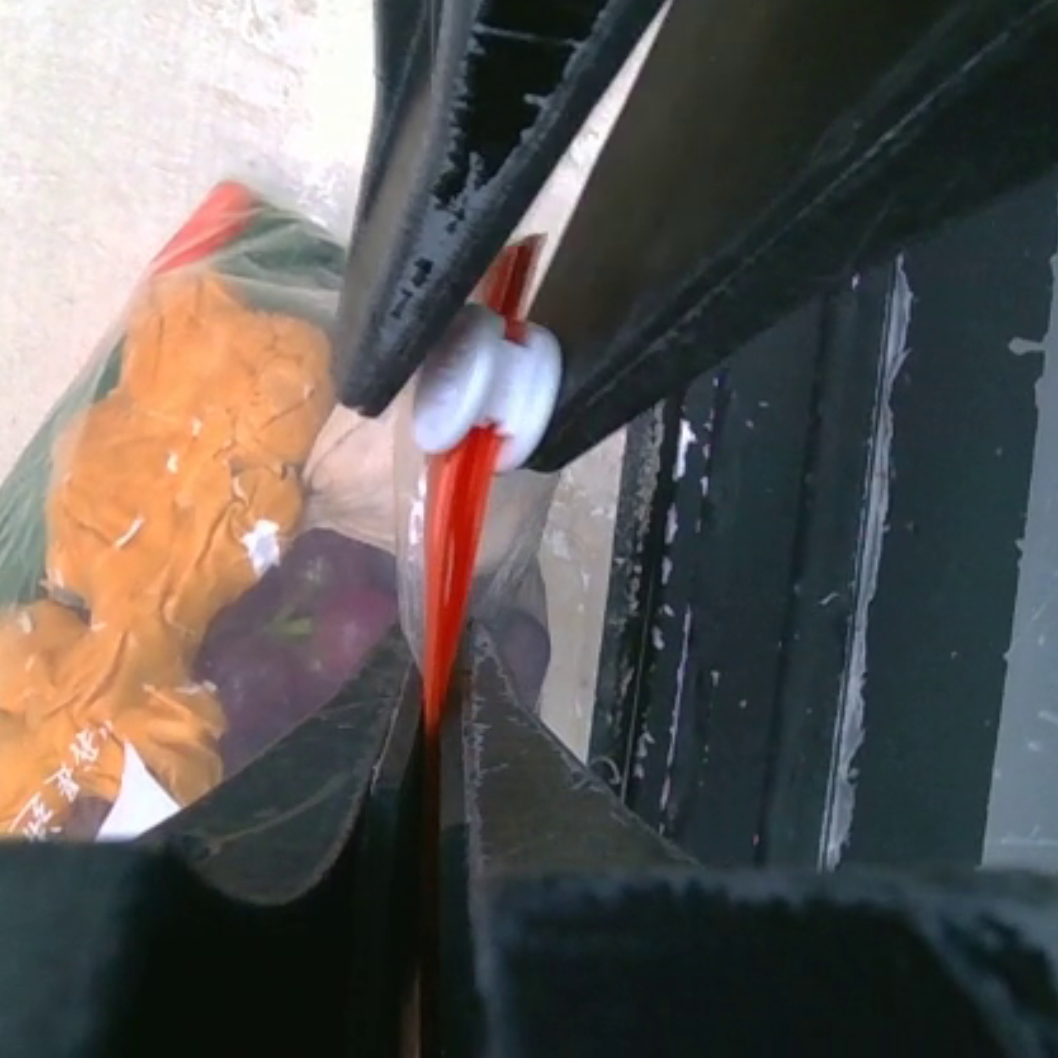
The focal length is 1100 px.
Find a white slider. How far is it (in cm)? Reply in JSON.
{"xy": [490, 379], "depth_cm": 10.4}
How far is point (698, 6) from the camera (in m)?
0.098
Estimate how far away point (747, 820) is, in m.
0.333
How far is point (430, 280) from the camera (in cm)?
9.4
